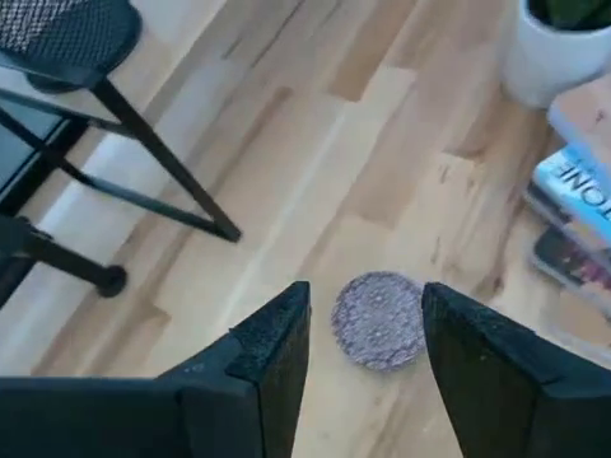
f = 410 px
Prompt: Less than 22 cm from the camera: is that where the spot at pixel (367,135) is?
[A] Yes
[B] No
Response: B

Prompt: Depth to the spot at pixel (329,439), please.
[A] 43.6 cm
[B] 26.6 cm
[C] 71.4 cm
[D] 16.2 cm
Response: B

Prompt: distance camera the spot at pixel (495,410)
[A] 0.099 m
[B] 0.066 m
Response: B

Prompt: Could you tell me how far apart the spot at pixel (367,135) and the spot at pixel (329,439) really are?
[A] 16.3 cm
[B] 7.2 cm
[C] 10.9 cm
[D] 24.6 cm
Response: D

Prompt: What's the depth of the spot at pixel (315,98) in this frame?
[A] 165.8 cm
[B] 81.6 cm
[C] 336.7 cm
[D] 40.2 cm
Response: D

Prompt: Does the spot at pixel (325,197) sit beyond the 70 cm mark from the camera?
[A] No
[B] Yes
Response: A

